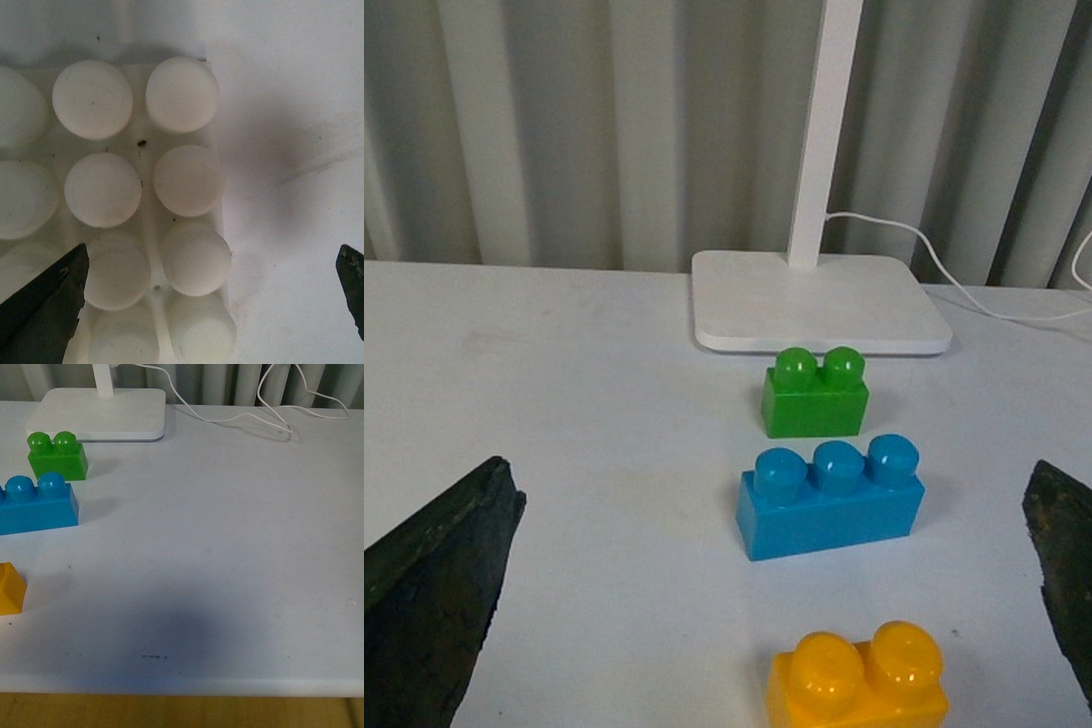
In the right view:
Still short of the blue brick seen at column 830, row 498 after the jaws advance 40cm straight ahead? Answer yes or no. no
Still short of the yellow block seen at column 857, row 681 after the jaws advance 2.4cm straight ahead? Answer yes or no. yes
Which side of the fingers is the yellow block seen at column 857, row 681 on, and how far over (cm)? Something like 4.4cm to the right.
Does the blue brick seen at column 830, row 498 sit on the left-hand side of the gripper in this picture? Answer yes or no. no
